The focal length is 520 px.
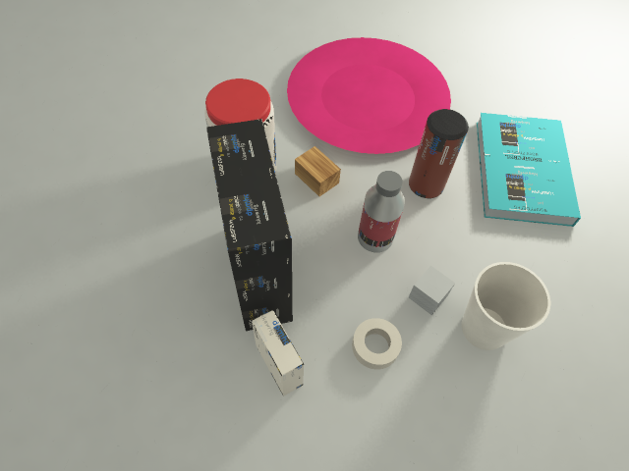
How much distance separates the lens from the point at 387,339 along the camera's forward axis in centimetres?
63.7

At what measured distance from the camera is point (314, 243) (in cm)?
71.3

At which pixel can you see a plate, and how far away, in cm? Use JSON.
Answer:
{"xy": [367, 94], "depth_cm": 86.2}

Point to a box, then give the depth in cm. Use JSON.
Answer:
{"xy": [278, 352], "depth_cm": 54.7}

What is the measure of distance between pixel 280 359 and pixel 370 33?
0.660 meters

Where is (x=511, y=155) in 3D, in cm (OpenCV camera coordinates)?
(29.6, -12.0, 77.8)

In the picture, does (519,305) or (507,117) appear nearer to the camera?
(519,305)

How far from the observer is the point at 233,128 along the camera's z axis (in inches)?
21.60

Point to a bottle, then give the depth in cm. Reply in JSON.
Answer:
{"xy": [381, 213], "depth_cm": 63.1}

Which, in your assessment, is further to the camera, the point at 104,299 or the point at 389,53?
the point at 389,53

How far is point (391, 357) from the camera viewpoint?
0.612m

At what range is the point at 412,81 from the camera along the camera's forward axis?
87.9 cm

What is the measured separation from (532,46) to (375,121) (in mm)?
359

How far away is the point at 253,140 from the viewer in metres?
0.540

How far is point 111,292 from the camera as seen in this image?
66.5cm

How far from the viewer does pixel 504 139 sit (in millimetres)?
794

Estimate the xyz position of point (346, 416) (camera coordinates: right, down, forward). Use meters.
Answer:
(0.037, 0.208, 0.594)

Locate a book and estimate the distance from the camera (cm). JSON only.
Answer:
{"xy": [526, 170], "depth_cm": 76.4}

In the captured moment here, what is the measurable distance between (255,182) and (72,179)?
0.385 metres

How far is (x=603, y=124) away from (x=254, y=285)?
66.2 cm

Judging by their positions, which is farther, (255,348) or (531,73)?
(531,73)
